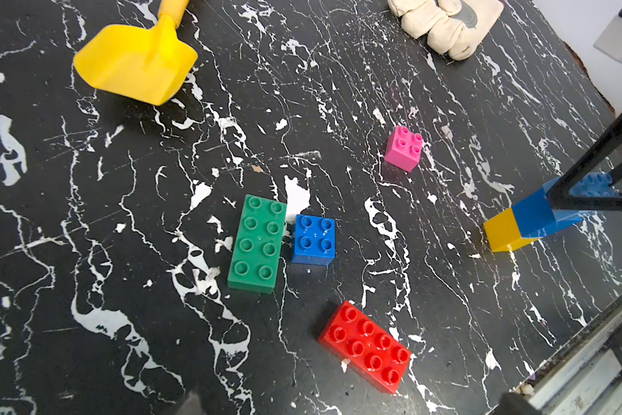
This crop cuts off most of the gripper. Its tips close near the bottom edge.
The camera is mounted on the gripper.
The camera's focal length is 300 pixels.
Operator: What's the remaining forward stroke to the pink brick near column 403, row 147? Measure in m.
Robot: Roughly 0.242 meters
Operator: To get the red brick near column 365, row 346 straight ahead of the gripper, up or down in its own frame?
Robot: Down
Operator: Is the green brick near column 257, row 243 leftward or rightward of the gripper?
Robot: Left
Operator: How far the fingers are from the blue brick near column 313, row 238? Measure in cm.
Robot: Roughly 14.9 centimeters
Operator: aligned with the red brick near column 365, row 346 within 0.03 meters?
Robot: No
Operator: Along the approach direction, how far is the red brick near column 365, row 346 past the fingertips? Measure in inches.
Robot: Roughly 3.9 inches
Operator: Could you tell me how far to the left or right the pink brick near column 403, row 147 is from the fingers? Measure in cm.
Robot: Right: 5.1 centimeters
